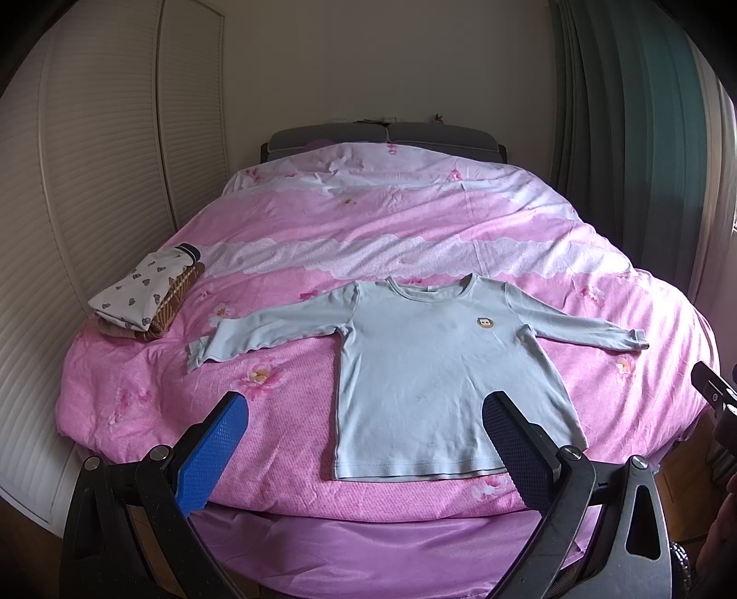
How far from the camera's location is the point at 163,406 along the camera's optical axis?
1.180 ft

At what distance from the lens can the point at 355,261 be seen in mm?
599

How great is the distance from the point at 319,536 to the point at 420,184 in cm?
90.2

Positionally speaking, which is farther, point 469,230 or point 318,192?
point 318,192

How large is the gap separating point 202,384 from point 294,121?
2.330 m

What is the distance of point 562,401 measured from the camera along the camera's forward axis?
31.4 cm

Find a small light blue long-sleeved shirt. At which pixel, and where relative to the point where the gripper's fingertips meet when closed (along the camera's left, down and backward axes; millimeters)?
(429, 364), offset (-89, 36, -249)

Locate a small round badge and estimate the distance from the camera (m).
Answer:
(484, 325), 0.450 m

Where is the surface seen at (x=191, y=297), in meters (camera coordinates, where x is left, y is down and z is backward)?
(0.380, -0.033, -0.540)

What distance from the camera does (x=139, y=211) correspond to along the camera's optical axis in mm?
1130

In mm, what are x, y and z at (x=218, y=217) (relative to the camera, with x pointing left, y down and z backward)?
(472, -307, -790)

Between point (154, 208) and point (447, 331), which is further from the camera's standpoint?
point (154, 208)

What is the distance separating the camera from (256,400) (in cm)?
33.3

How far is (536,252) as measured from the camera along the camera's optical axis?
0.581m

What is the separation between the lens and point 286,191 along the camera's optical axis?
0.829 metres

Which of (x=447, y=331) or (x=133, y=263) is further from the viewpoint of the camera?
(x=133, y=263)

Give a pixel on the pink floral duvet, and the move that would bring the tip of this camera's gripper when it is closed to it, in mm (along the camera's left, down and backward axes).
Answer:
(415, 221), offset (-130, -269, -564)

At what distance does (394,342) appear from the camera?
41.2cm

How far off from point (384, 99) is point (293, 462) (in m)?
2.445

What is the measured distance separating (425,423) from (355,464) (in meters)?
0.098
